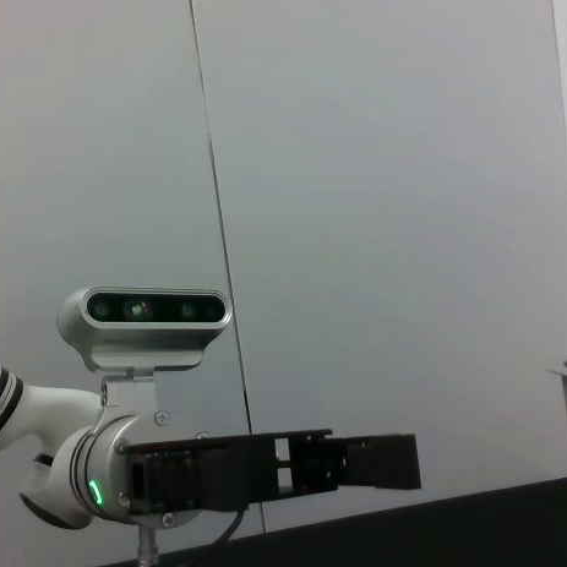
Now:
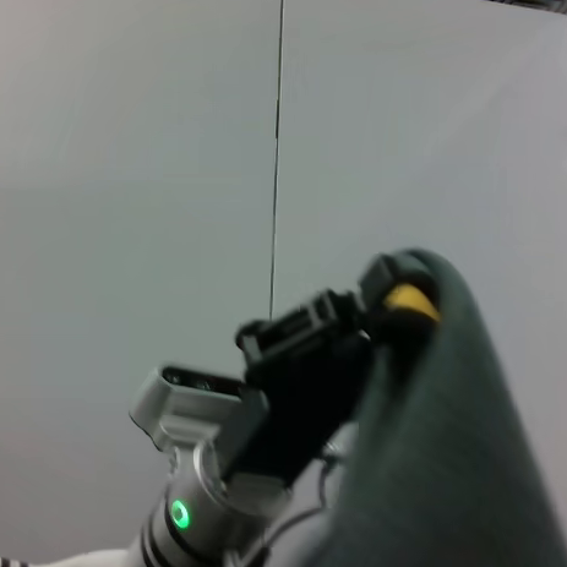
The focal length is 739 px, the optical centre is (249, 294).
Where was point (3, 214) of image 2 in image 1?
out of view
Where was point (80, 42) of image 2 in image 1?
out of view
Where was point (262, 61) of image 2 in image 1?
out of view
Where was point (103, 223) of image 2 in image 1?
out of view
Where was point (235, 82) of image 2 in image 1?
out of view
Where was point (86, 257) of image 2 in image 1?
out of view
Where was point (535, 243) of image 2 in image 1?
out of view
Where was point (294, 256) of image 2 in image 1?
out of view
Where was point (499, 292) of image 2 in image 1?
out of view
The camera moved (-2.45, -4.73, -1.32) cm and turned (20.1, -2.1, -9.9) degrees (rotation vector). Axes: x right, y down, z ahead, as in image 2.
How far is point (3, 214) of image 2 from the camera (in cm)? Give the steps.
Match in image 1: out of view, so can't triangulate
Estimated depth ≈ 80.6 cm
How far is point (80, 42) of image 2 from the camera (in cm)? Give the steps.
Match in image 1: out of view, so can't triangulate
Estimated depth ≈ 88.8 cm
